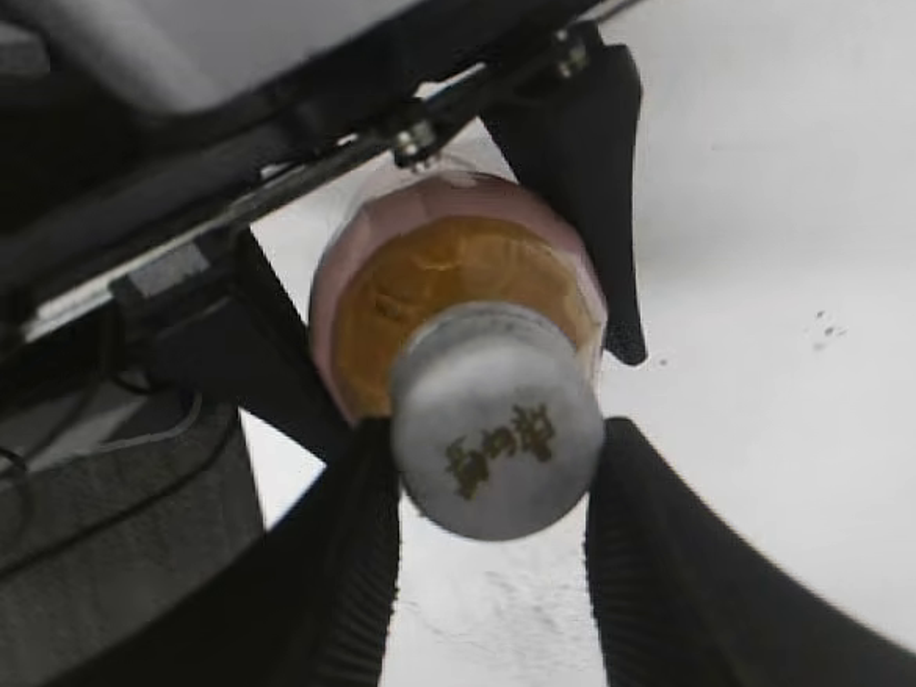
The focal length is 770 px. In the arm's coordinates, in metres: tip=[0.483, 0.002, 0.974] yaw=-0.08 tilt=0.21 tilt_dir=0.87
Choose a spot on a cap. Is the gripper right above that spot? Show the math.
Cap: pixel (497, 421)
Spot straight below the gripper: (497, 478)
Error right in the picture: about -0.003 m
Error up in the picture: about 0.018 m
Picture right, in the arm's axes = (cos(yaw), sin(yaw)) = (cos(-0.08), sin(-0.08)) = (0.997, -0.080)
Picture up, in the arm's axes = (-sin(yaw), cos(yaw)) = (0.080, 0.997)
Move = error right * picture right + error up * picture up = -0.003 * (0.997, -0.080) + 0.018 * (0.080, 0.997) = (-0.002, 0.018) m
Target = tip + move = (0.483, 0.002) + (-0.002, 0.018) = (0.481, 0.020) m
Distance to move = sqrt((-0.002)^2 + 0.018^2) = 0.018 m
Lined up (within 0.02 m)? 0.018 < 0.02, so yes
